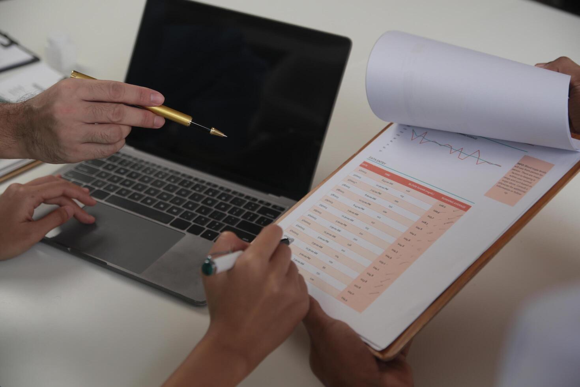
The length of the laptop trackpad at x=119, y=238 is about one hundred thirty-seven millimetres.
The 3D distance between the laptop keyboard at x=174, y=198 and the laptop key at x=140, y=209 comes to forty-three millimetres.
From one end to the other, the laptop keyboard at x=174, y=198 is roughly two hundred fifty-six millimetres.
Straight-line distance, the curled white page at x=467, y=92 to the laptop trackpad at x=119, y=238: four hundred twelve millimetres.
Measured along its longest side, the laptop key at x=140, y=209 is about eighty millimetres.
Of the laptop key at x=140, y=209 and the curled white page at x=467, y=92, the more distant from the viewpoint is the laptop key.
